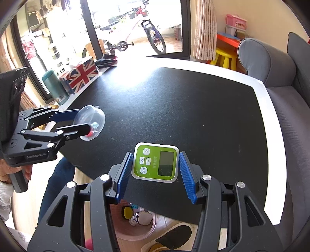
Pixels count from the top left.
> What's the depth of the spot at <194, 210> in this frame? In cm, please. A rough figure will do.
15cm
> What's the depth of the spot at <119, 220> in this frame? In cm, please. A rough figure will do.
41cm
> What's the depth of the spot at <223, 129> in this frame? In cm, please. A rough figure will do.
24cm
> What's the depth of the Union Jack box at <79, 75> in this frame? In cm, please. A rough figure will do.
40cm
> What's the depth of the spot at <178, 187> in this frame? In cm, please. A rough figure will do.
18cm
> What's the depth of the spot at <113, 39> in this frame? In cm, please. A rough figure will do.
123cm
